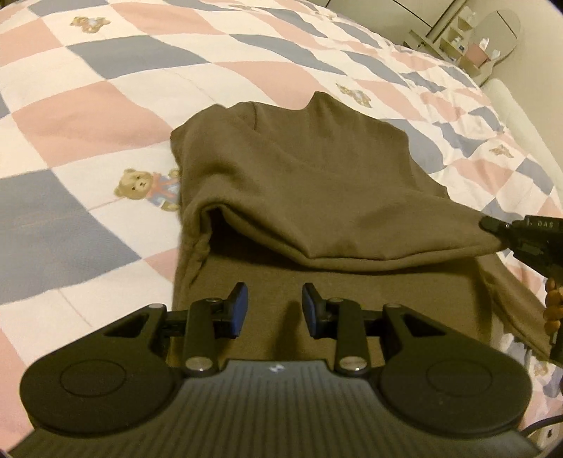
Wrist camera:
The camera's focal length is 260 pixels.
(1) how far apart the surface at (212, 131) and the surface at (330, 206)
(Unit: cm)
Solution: 11.3 centimeters.
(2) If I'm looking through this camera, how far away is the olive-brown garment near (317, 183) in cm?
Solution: 22.6 centimeters.
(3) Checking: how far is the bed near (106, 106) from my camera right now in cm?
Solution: 21.4 centimeters.
